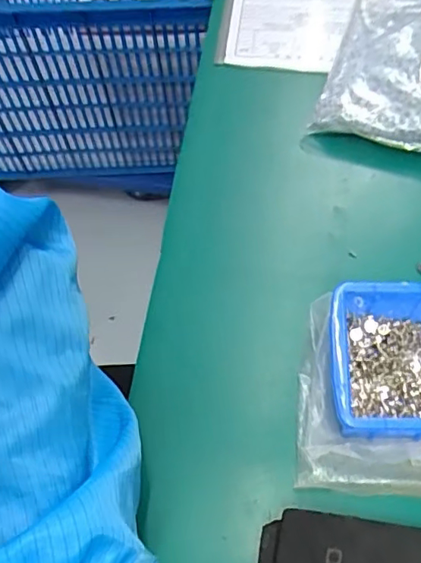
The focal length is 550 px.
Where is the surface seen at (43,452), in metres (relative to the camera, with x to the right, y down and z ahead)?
(-0.079, 0.082, 0.261)

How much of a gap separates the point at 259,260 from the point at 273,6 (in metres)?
0.298

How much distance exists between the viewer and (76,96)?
105.0 cm

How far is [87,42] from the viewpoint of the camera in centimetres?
96.8

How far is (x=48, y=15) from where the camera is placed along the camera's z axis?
0.929 metres

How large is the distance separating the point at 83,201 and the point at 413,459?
110.3 cm

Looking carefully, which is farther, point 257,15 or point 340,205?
point 257,15

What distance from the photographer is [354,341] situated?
0.366 m

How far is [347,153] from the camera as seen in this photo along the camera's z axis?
0.478 metres

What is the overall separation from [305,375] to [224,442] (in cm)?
9.8

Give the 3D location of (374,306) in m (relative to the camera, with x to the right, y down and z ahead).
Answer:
(0.112, 0.017, 0.365)

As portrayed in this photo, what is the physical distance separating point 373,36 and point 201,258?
0.267 metres

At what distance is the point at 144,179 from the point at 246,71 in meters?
0.730

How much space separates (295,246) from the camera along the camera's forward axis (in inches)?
17.05

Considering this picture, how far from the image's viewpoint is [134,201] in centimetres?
133.2

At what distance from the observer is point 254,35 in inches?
22.02

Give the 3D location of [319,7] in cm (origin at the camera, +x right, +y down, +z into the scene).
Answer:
(11.3, -27.7, 57.9)

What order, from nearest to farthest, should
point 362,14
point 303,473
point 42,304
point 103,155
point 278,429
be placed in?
point 42,304 < point 303,473 < point 278,429 < point 362,14 < point 103,155

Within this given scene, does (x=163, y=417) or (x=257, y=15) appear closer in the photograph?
(x=163, y=417)

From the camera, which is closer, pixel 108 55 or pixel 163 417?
pixel 163 417

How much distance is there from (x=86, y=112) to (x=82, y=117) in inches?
0.58

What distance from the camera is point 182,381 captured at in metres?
0.428

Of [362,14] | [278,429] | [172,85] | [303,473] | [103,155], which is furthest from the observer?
[103,155]
